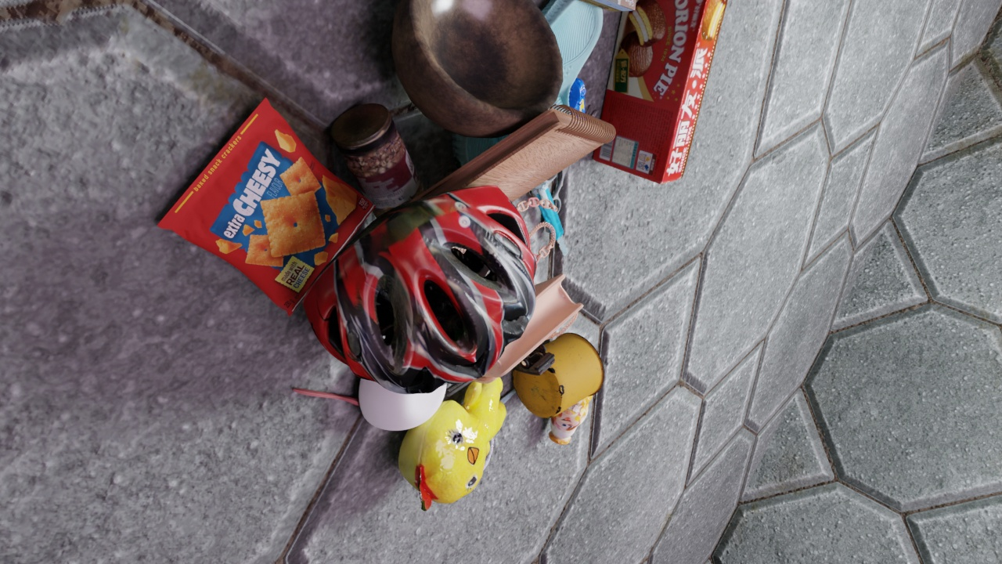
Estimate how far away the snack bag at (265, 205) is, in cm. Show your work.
Opposite edges: (268, 99), (164, 229)
True size across the line of sight ~ 14.2 cm
Apparent size = sqrt((268 - 164)**2 + (229 - 99)**2) = 166 px
Focal length ~ 720 px
Depth = focal length * true size / apparent size = 720 * 14.2 / 166 = 61.6 cm
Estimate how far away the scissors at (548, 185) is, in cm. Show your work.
Opposite edges: (578, 100), (556, 237)
True size across the line of sight ~ 18.1 cm
Apparent size = sqrt((578 - 556)**2 + (237 - 100)**2) = 139 px
Depth = focal length * true size / apparent size = 720 * 18.1 / 139 = 93.8 cm
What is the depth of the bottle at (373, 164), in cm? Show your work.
Opposite edges: (350, 107), (405, 202)
True size across the line of sight ~ 10.3 cm
Apparent size = sqrt((405 - 350)**2 + (202 - 107)**2) = 110 px
Depth = focal length * true size / apparent size = 720 * 10.3 / 110 = 67.4 cm
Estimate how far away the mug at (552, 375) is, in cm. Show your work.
Opposite edges: (518, 396), (598, 351)
True size across the line of sight ~ 13.3 cm
Apparent size = sqrt((598 - 518)**2 + (396 - 351)**2) = 92 px
Depth = focal length * true size / apparent size = 720 * 13.3 / 92 = 104.1 cm
